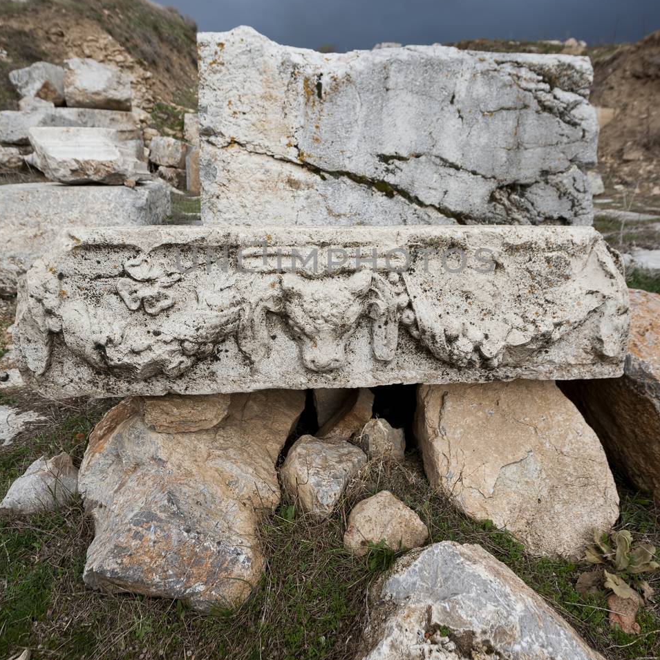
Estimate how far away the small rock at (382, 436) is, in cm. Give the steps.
Endpoints: (358, 440), (405, 439)
Actual size ≈ 17.8 cm
Apparent size = √((405 − 358)² + (440 − 439)²) = 47 px
Focal length ≈ 510 px
Distance = focal length × actual size ÷ apparent size = 510 × 17.8 ÷ 47 = 193.1 cm
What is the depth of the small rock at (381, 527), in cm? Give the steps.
Endpoints: (343, 535), (428, 534)
Actual size ≈ 27.1 cm
Apparent size = √((428 − 343)² + (535 − 534)²) = 85 px
Distance = focal length × actual size ÷ apparent size = 510 × 27.1 ÷ 85 = 162.6 cm
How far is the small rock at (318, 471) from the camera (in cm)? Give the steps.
Endpoints: (352, 443), (302, 511)
Actual size ≈ 29.4 cm
Apparent size = √((352 − 302)² + (511 − 443)²) = 84 px
Distance = focal length × actual size ÷ apparent size = 510 × 29.4 ÷ 84 = 178.5 cm
